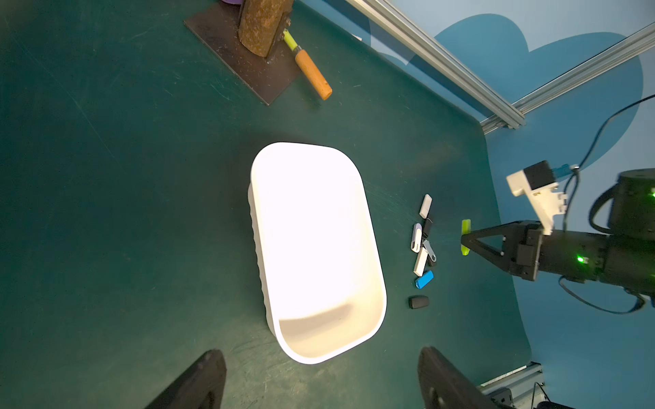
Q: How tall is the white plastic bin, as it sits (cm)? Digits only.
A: 6.5
